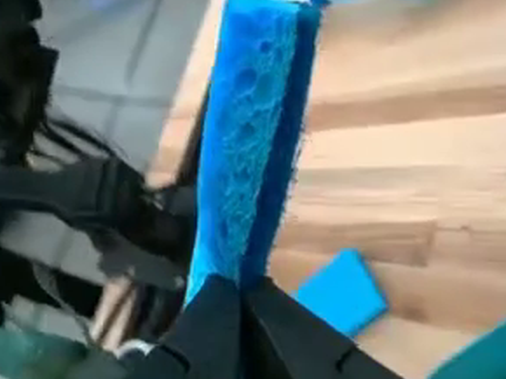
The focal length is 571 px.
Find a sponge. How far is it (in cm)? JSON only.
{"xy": [243, 147], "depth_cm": 9.7}
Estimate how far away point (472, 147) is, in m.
0.454
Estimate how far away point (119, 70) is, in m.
3.438
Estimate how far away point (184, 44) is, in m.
2.905
